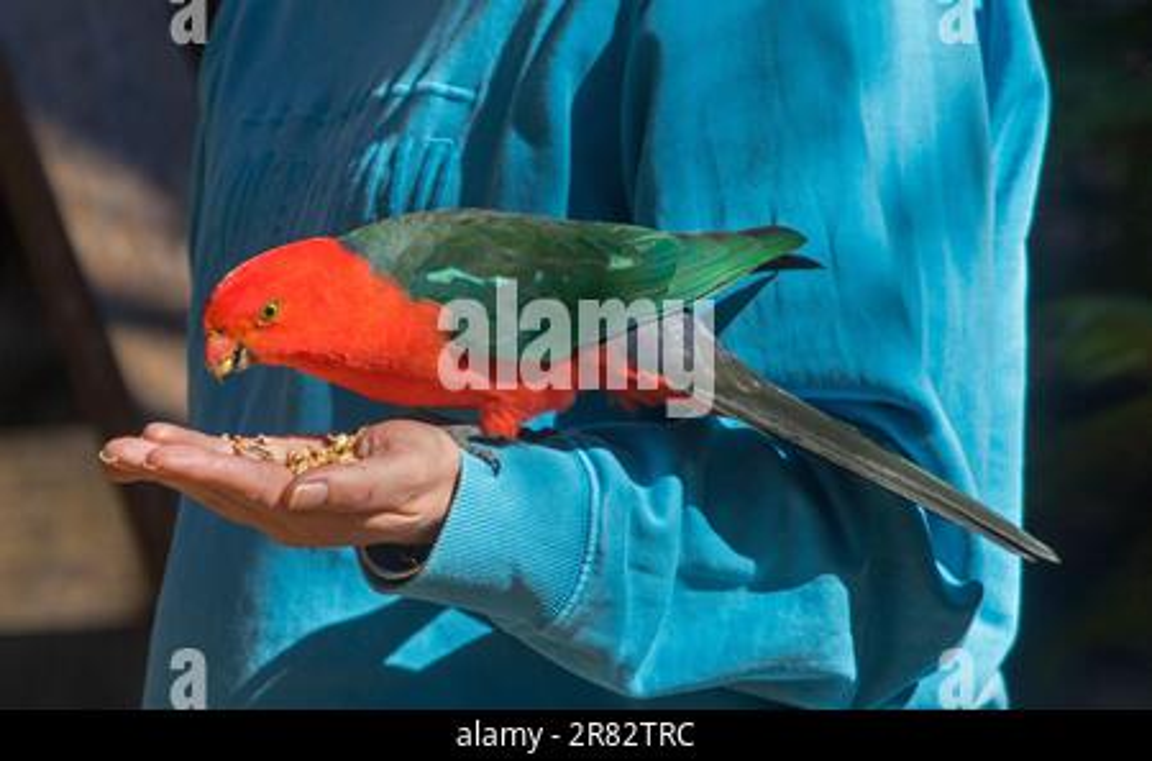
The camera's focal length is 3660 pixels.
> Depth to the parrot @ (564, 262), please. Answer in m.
1.693 metres
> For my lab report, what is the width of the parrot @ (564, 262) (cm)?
10.1 centimetres
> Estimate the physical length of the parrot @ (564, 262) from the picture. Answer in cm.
40.0 centimetres
